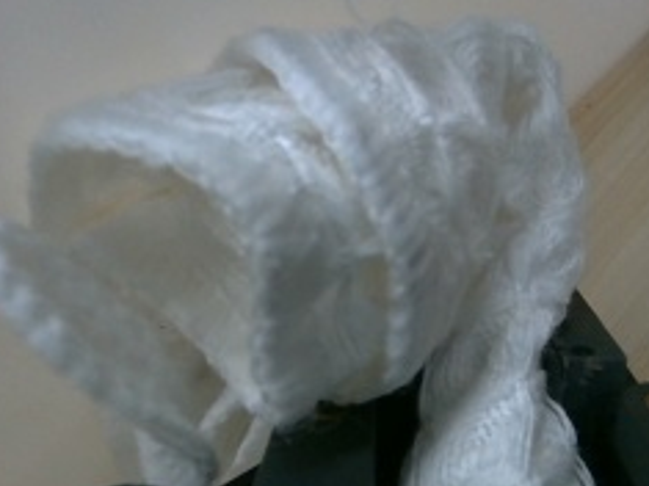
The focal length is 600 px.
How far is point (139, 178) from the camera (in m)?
0.064
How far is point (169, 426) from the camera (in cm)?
7.7
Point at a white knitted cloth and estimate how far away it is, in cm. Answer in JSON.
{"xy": [368, 269], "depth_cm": 6.5}
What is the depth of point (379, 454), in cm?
7.0
